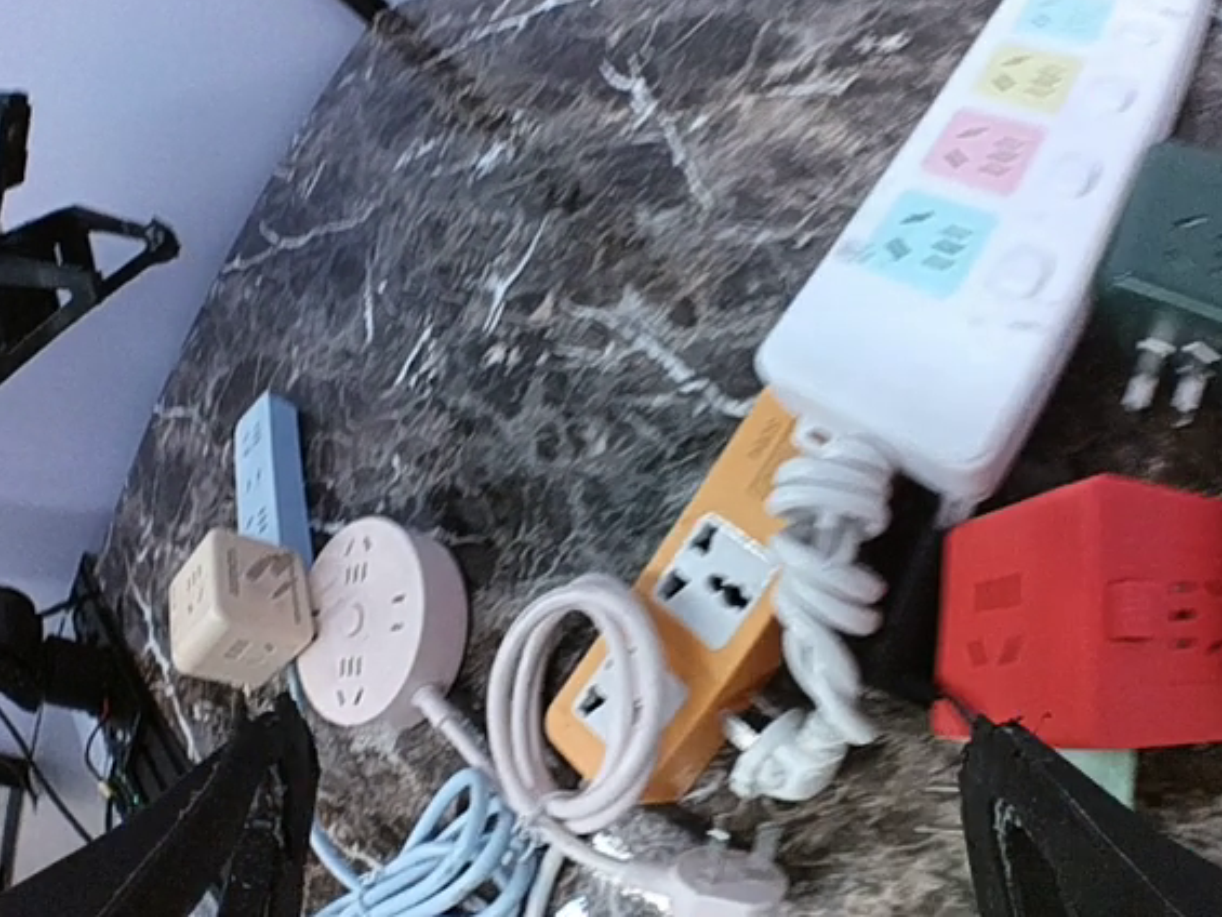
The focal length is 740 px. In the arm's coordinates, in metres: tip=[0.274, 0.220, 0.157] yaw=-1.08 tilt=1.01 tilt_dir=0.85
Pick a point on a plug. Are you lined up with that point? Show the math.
Plug: pixel (1197, 277)
Spot straight below the gripper: (893, 750)
Gap right in the picture ~ 0.115 m
Gap up in the picture ~ 0.105 m
Picture right, in the arm's axes = (cos(yaw), sin(yaw)) = (cos(-1.08), sin(-1.08)) = (0.471, -0.882)
Picture up, in the arm's axes = (-sin(yaw), cos(yaw)) = (0.882, 0.471)
Move = gap right * picture right + gap up * picture up = 0.115 * (0.471, -0.882) + 0.105 * (0.882, 0.471) = (0.147, -0.052) m
New position = tip + move = (0.274, 0.220) + (0.147, -0.052) = (0.421, 0.168) m
Length of the move = sqrt(0.147**2 + (-0.052)**2) = 0.156 m
Lined up (within 0.02 m)? 0.156 >= 0.02, so no
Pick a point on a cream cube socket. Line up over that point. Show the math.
Cream cube socket: pixel (238, 593)
Spot straight below the gripper: (893, 750)
Gap right in the picture ~ -0.265 m
Gap up in the picture ~ 0.061 m
Picture right, in the arm's axes = (cos(yaw), sin(yaw)) = (cos(-1.08), sin(-1.08)) = (0.471, -0.882)
Picture up, in the arm's axes = (-sin(yaw), cos(yaw)) = (0.882, 0.471)
Move = gap right * picture right + gap up * picture up = -0.265 * (0.471, -0.882) + 0.061 * (0.882, 0.471) = (-0.071, 0.262) m
New position = tip + move = (0.274, 0.220) + (-0.071, 0.262) = (0.203, 0.482) m
Length of the move = sqrt((-0.071)**2 + 0.262**2) = 0.271 m
Already lined up (within 0.02 m)? 0.271 >= 0.02, so no
